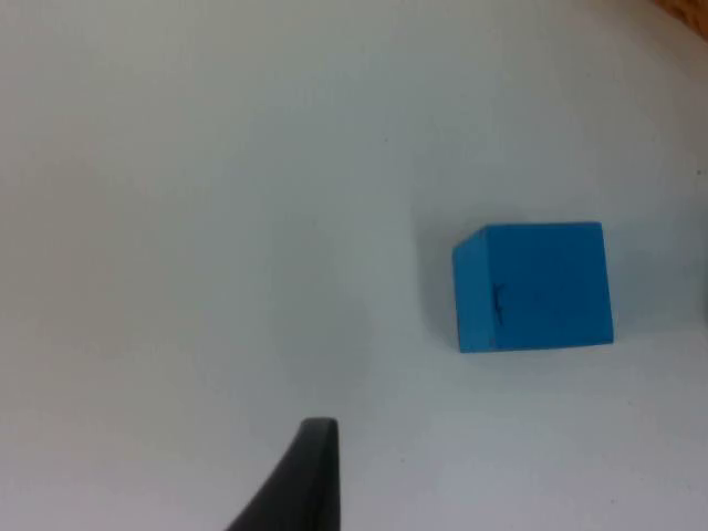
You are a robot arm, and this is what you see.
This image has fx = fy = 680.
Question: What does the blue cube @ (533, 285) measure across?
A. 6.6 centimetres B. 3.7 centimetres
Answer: A

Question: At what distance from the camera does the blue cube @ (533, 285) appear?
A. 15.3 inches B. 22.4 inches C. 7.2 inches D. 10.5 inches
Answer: D

